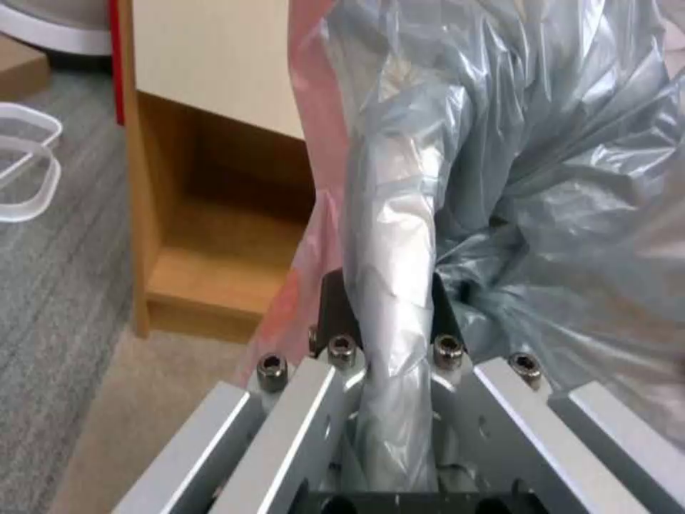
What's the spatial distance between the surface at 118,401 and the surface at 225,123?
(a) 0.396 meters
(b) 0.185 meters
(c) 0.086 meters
(a)
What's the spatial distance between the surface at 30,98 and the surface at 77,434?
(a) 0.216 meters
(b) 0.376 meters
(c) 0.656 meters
(c)
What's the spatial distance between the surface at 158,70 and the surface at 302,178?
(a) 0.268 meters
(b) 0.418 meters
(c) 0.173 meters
(b)
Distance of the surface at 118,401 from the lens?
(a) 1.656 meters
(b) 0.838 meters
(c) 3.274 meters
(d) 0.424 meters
(d)
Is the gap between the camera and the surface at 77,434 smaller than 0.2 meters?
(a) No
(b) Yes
(a)
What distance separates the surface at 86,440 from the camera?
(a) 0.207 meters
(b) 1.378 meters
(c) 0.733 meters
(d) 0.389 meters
(d)
